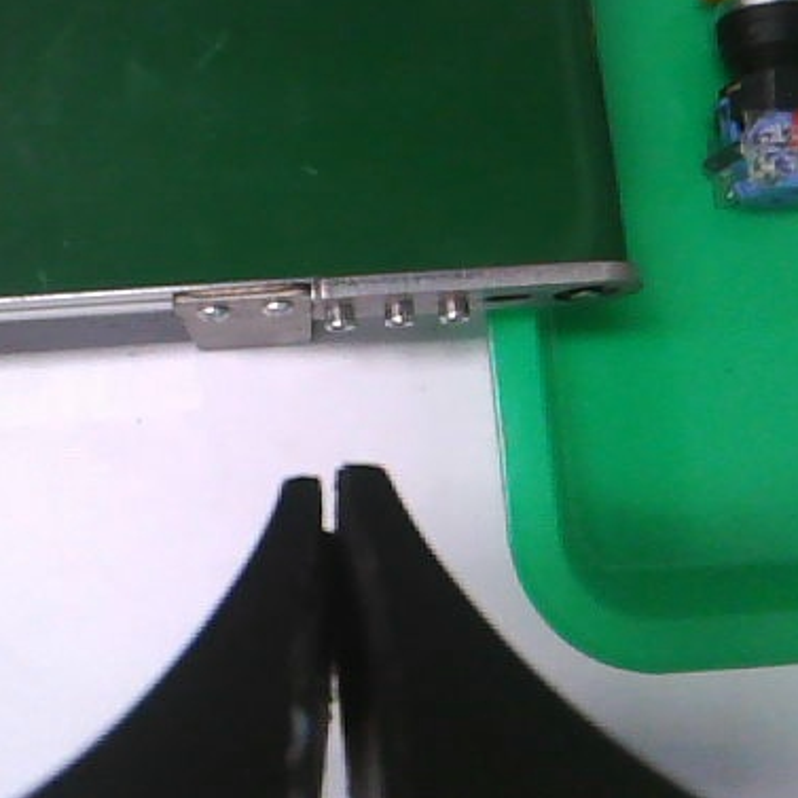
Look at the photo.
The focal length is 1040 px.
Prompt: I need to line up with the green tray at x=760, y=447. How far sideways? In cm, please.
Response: Right 12.3 cm.

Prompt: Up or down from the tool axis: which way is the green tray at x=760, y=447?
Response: Down.

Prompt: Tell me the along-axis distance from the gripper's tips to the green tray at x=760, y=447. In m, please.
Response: 0.173 m.

